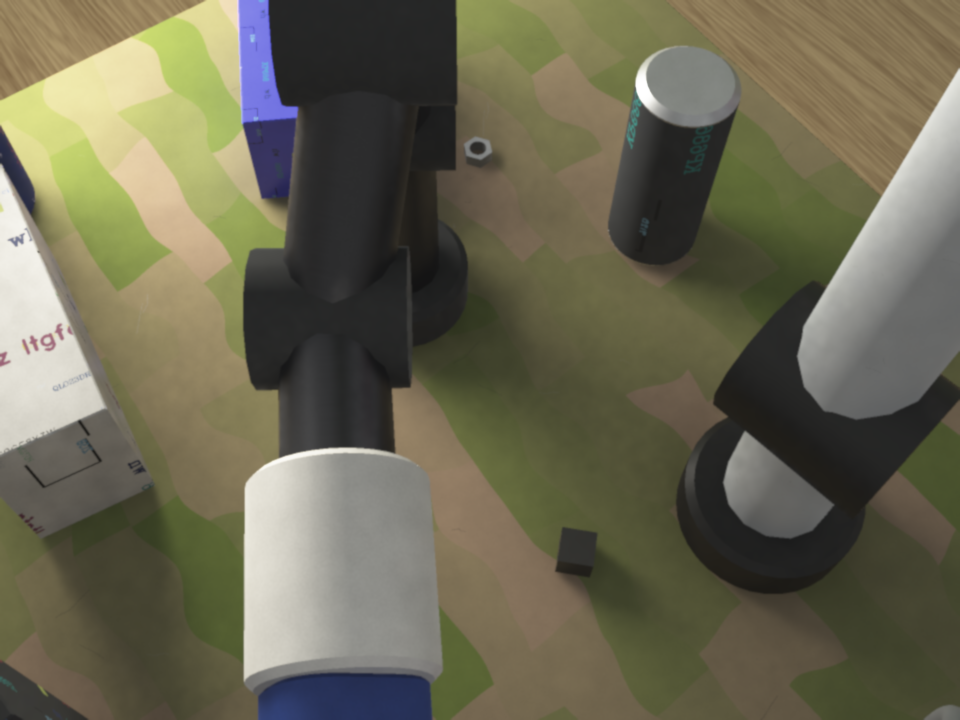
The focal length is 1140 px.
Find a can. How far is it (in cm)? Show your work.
Pixel: (671, 152)
Edge pixels: (624, 141), (717, 170)
Span in pixels = √((717 − 624)² + (170 − 141)²) = 97 px
Physical span ≈ 5.2 cm
Depth = focal length × physical span ÷ span in pixels = 1140 × 5.2 ÷ 97 = 61.1 cm
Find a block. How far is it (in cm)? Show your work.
Pixel: (576, 552)
Edge pixels: (573, 574), (579, 530)
Span in pixels = √((579 − 573)² + (574 − 530)²) = 44 px
Physical span ≈ 2.2 cm
Depth = focal length × physical span ÷ span in pixels = 1140 × 2.2 ÷ 44 = 57.0 cm
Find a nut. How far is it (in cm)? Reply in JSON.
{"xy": [474, 146], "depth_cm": 71.2}
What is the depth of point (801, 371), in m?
0.46
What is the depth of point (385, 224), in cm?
42.9
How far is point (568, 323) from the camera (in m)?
0.66
